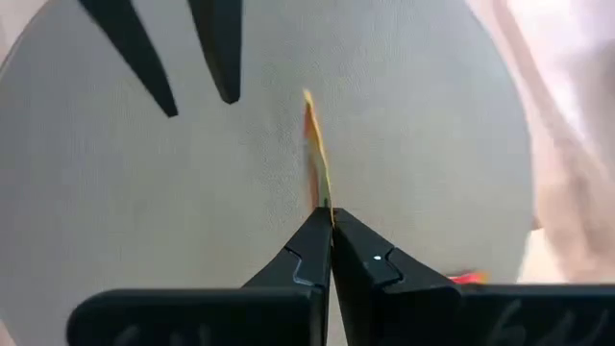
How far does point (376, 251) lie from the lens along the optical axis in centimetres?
7.3

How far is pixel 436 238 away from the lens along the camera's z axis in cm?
20.7

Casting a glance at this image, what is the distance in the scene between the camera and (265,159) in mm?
211

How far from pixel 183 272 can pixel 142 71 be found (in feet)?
0.488

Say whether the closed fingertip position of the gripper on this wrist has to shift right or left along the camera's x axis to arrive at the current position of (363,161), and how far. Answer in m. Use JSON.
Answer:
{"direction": "right", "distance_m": 0.029}

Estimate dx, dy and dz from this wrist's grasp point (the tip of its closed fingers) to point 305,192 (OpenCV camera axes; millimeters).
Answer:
(-11, -4, 100)

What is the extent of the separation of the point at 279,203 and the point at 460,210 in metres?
0.122

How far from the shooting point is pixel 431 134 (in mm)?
216

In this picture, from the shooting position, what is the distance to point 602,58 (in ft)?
0.739

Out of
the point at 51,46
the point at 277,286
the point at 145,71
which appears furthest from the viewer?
the point at 51,46

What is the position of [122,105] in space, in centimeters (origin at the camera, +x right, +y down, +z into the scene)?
(-12.7, -4.6, 21.5)

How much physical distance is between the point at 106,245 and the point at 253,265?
0.097 meters

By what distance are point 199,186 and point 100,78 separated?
10.6cm

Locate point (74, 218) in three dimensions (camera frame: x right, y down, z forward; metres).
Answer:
(-0.153, 0.031, 0.205)

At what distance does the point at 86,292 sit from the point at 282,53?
205mm

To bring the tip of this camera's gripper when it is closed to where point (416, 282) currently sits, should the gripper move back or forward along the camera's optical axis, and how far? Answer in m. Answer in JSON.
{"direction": "back", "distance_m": 0.049}

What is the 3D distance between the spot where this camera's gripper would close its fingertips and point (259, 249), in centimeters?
10.7

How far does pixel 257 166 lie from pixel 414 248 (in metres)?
0.118

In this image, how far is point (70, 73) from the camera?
0.217 metres

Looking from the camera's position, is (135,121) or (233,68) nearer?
(233,68)

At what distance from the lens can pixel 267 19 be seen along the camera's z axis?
225mm

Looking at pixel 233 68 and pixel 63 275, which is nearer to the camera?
pixel 233 68

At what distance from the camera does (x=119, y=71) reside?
21.8cm

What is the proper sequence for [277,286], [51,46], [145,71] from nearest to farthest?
[277,286] → [145,71] → [51,46]

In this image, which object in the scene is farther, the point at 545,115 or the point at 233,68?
the point at 545,115

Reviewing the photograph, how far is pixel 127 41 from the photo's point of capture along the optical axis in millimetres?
85

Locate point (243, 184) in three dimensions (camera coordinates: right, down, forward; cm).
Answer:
(-4.1, 0.8, 20.9)
